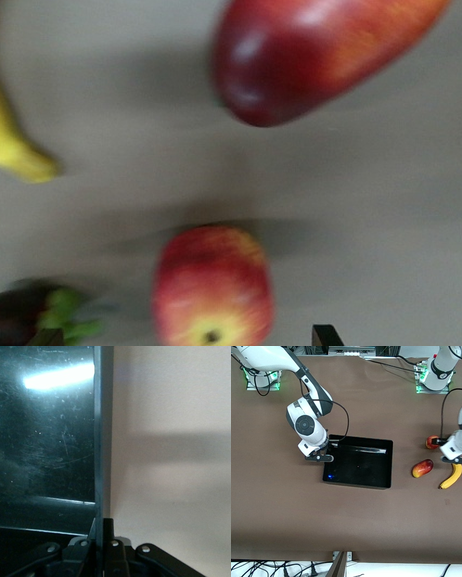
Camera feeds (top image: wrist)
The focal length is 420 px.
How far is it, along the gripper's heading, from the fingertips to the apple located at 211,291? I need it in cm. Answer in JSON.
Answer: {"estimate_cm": 4.6}
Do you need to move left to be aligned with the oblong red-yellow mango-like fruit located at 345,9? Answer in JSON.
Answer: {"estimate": false}
